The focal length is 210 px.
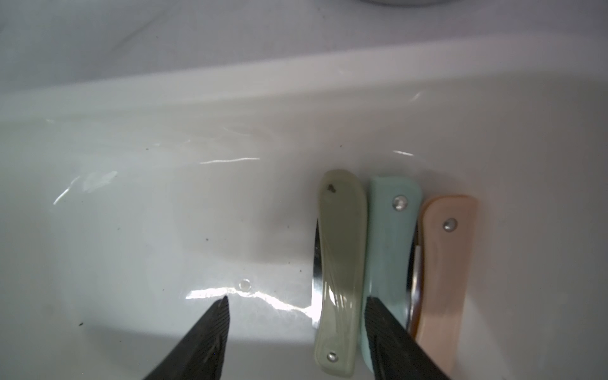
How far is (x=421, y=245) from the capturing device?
0.10 m

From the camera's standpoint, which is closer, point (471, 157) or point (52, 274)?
point (471, 157)

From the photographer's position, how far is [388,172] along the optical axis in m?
0.10

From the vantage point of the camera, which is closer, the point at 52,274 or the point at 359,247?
the point at 359,247

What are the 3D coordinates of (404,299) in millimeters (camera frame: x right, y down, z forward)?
(51, 48, 101)

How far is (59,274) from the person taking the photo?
0.13 meters

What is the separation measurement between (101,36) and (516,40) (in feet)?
0.64

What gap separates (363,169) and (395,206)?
22 mm

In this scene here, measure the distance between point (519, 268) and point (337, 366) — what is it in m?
0.10

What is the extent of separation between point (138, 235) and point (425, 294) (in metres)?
0.15

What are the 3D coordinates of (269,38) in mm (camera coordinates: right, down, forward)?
(-13, -67, 101)

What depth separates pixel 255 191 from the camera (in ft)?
0.37

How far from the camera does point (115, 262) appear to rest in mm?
126

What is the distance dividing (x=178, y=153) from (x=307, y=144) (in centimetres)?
6.8

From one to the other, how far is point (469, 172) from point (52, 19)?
0.724 feet

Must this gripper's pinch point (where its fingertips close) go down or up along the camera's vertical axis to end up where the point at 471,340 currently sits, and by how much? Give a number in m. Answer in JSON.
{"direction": "down", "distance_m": 0.023}

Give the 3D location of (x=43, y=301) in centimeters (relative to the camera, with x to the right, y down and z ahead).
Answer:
(-16.2, 6.7, 13.6)

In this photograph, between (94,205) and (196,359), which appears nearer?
(196,359)

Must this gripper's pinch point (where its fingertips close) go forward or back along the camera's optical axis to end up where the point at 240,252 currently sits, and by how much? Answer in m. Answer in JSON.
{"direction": "forward", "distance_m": 0.023}

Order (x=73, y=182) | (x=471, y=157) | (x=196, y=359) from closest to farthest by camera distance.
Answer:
(x=196, y=359) → (x=471, y=157) → (x=73, y=182)

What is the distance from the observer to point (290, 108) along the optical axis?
10.4cm

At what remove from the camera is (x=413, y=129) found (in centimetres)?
10.0

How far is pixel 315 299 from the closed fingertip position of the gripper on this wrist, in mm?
18

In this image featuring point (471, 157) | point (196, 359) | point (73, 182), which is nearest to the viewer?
point (196, 359)

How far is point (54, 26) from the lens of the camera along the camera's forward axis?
0.11m

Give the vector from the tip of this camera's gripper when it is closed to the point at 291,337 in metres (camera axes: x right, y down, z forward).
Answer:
(-0.004, 0.029, 0.029)

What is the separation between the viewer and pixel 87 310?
0.13 meters
